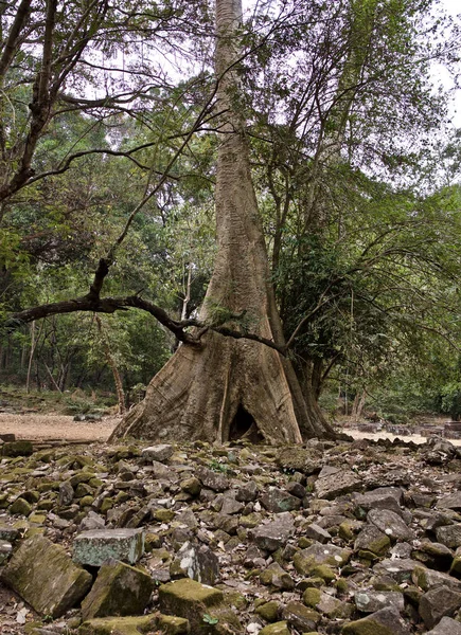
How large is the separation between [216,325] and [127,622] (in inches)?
157

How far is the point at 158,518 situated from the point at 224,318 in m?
2.90

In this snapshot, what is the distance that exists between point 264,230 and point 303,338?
6.63ft

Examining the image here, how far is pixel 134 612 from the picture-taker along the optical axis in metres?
2.34

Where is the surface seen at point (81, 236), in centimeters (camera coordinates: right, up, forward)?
(-304, 165, 1021)

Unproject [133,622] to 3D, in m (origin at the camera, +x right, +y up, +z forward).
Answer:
(-0.42, -1.33, 2.18)

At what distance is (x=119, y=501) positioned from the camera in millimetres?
3537

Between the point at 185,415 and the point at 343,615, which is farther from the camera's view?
the point at 185,415

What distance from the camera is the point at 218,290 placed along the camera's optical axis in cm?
681

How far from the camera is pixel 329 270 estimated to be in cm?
640

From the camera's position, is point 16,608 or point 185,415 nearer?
point 16,608

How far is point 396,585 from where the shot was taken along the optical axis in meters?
2.46

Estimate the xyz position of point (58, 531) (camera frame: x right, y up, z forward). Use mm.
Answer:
(-1106, -1383, 3234)

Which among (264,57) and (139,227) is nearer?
(264,57)

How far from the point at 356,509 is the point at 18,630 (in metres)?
2.09

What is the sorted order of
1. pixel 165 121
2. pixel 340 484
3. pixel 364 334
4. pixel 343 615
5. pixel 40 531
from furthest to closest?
pixel 364 334, pixel 165 121, pixel 340 484, pixel 40 531, pixel 343 615

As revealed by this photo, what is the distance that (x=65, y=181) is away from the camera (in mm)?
9703

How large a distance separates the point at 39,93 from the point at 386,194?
16.5 feet

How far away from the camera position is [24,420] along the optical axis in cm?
1234

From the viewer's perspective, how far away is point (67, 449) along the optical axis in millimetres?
5566

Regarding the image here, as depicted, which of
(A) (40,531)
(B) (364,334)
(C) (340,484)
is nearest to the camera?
(A) (40,531)

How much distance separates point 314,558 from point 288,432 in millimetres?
3149

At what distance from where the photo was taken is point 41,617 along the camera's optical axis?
2.43m
